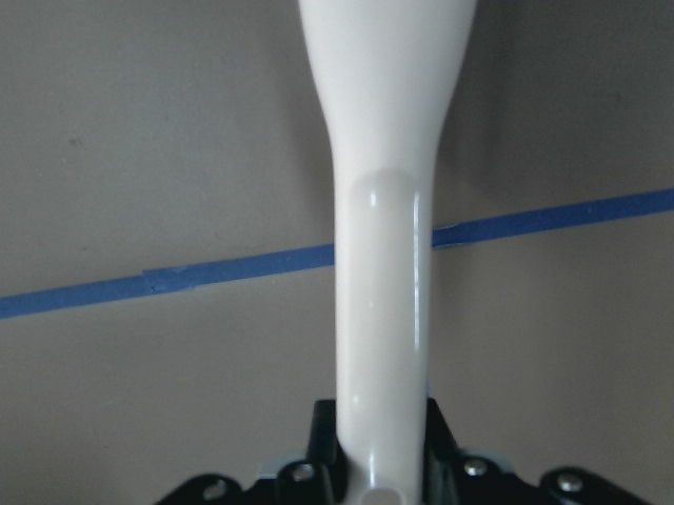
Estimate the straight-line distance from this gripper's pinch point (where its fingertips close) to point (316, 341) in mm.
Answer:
57

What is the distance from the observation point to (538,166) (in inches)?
6.89

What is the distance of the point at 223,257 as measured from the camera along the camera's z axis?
0.18m

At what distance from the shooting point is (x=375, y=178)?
0.12 metres

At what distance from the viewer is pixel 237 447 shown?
238 millimetres

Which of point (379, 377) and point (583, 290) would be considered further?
point (583, 290)

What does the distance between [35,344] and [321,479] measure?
151mm

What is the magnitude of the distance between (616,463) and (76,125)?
30.7 centimetres

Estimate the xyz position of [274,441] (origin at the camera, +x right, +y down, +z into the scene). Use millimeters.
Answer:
(-34, 94, 238)

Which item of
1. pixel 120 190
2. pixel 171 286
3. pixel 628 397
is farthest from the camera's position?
pixel 628 397

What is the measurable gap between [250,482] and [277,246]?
142 millimetres

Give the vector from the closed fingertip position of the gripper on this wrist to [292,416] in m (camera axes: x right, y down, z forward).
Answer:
(-0.035, 0.019, 0.070)

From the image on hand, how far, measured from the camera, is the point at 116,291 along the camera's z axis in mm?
188

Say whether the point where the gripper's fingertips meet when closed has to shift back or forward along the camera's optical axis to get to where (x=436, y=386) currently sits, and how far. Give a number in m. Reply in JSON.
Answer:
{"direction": "forward", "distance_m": 0.068}

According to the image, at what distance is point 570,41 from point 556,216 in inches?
2.48

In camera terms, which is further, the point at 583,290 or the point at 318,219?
the point at 583,290

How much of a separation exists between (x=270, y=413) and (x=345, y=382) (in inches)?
4.46

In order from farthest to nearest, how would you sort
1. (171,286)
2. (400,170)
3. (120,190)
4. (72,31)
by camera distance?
(171,286), (120,190), (72,31), (400,170)

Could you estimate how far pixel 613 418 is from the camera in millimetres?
249

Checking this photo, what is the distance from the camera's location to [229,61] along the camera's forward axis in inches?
5.88

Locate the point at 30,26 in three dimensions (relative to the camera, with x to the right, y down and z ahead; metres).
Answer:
(-0.091, -0.065, 0.140)

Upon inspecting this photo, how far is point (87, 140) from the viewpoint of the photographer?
0.519ft

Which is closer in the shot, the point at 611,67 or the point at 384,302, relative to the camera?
the point at 384,302

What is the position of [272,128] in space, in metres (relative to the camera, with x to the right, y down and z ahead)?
(-0.023, -0.040, 0.161)

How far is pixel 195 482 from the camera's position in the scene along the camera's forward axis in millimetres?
104

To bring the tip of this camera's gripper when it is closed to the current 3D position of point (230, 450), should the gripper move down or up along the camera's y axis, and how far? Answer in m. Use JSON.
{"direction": "down", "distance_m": 0.039}

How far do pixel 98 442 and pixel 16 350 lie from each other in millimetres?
61
